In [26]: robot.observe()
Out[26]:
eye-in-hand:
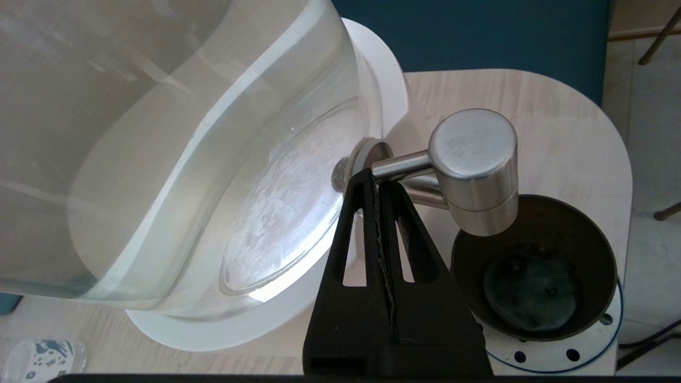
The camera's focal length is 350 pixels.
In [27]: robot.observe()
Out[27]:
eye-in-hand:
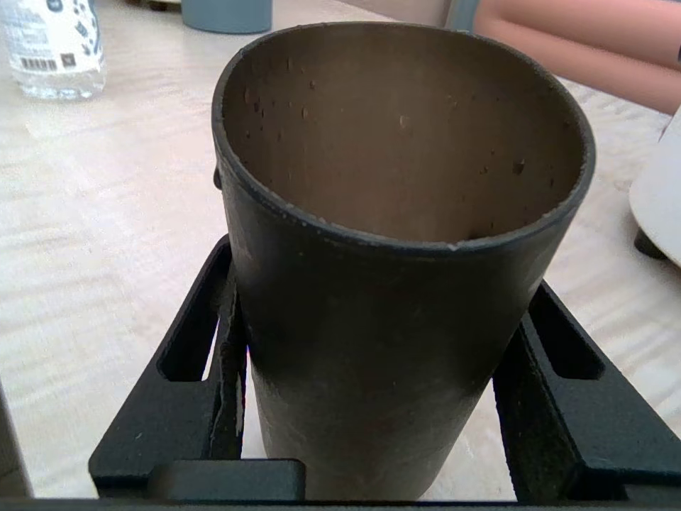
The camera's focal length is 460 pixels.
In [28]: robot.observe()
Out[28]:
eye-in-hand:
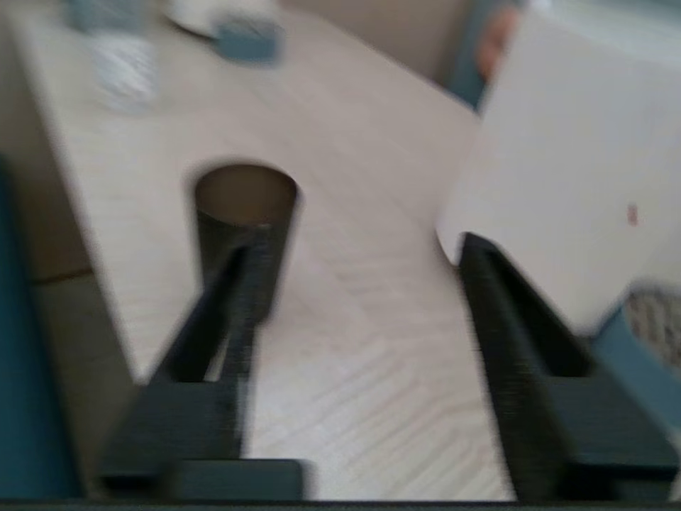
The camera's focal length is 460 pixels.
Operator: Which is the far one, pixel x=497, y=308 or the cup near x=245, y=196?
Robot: the cup near x=245, y=196
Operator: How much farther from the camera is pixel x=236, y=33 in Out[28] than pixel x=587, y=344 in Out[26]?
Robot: 55.6 centimeters
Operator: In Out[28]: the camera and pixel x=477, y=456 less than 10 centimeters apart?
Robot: nope
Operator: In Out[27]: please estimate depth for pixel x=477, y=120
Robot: 11.0 centimeters
